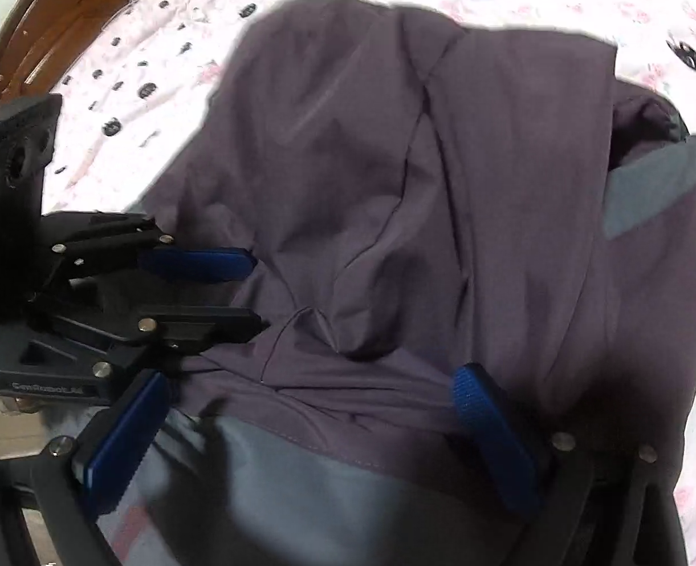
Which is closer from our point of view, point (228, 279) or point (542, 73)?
point (542, 73)

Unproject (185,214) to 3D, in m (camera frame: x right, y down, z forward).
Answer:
(-0.091, -0.039, 0.182)

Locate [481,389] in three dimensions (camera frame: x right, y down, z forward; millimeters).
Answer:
(39, 31, 95)

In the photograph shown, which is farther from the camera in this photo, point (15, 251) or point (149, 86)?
point (149, 86)

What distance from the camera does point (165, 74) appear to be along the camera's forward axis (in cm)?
42.6

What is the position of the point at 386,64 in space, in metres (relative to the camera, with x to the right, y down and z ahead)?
(0.017, -0.083, 0.115)

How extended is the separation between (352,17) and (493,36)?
0.063 m

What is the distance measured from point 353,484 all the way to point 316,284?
7.8 centimetres

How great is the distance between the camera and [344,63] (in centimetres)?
12.6

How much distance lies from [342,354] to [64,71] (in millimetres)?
1474

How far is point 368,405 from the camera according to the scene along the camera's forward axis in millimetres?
118

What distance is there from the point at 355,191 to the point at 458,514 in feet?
0.389

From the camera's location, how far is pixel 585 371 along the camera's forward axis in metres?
0.085

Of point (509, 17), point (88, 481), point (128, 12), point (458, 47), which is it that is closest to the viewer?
point (88, 481)

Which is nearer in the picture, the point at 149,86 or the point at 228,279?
the point at 228,279

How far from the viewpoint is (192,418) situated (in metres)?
0.130

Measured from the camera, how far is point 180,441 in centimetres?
12.5

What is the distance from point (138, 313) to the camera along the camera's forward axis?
12.8 centimetres

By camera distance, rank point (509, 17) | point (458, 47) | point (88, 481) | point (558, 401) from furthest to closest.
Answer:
point (509, 17), point (458, 47), point (558, 401), point (88, 481)

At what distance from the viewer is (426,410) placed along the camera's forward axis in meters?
0.112

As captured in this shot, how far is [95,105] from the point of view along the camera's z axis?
22.45 inches
